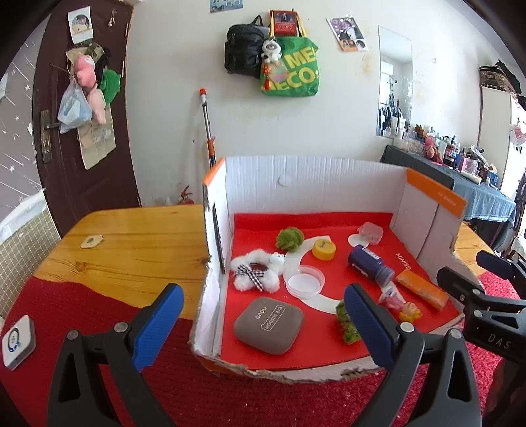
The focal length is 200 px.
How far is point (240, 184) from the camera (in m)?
0.25
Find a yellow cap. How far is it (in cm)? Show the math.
Location: (324, 249)
Opposite edges: (313, 246), (335, 253)
Apparent span = √((335 − 313)² + (253 − 246)²) = 23 px
Actual span ≈ 2.6 cm
Depth = focal length × actual span / apparent span = 200 × 2.6 / 23 = 22.6 cm
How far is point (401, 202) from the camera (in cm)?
24.5
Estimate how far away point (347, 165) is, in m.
0.23
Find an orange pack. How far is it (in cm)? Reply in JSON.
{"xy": [421, 291], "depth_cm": 16.5}
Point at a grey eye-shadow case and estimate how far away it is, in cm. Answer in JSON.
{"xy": [269, 325], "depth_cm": 14.3}
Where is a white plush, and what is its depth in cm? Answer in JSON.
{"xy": [255, 269], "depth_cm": 20.3}
